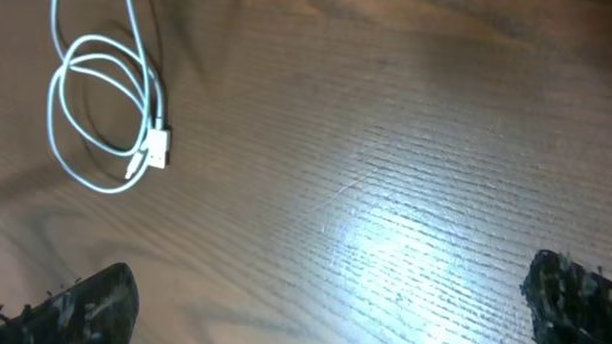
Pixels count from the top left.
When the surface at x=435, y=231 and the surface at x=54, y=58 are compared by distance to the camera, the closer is the surface at x=435, y=231.
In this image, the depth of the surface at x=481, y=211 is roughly 6.9 inches.
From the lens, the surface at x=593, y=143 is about 5.9 inches away.
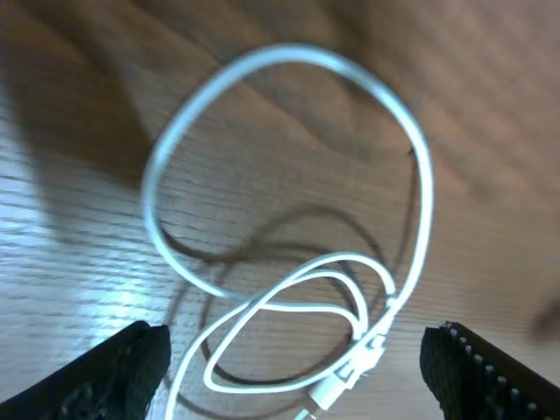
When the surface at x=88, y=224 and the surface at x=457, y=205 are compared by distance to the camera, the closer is the surface at x=88, y=224.
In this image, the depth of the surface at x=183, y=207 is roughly 5.0 inches.
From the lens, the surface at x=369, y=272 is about 6.8 inches away.
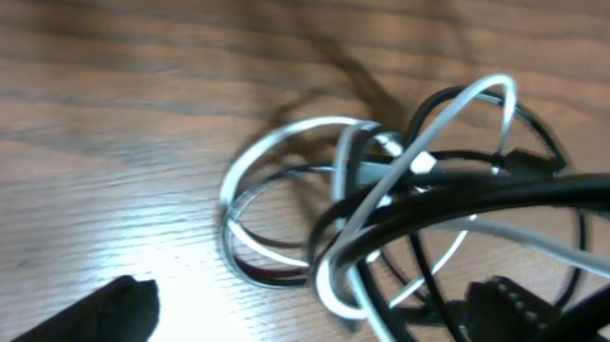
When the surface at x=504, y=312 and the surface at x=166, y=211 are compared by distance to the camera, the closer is the surface at x=504, y=312.
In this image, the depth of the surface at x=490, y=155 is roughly 9.0 inches.
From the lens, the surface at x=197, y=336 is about 7.6 inches away.
